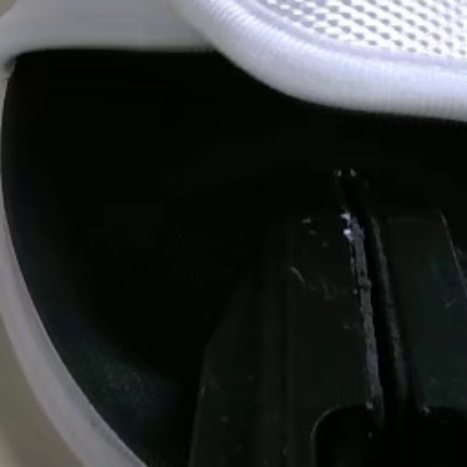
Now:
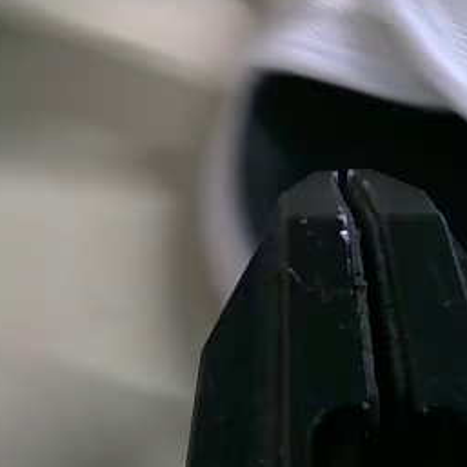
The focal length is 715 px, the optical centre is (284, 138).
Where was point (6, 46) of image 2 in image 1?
out of view
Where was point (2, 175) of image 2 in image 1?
out of view
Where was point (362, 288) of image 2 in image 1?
on the gripper
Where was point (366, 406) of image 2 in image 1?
on the gripper
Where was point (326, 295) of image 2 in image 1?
on the gripper
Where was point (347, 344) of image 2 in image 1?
on the gripper
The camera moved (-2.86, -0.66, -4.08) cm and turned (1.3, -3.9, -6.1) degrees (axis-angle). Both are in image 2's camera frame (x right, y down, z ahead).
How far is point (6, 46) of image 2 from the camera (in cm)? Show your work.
In image 1: out of view, so can't triangulate
Estimated depth ~ 16.2 cm
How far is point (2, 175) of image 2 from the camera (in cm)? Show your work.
In image 1: out of view, so can't triangulate
Estimated depth ~ 13.8 cm
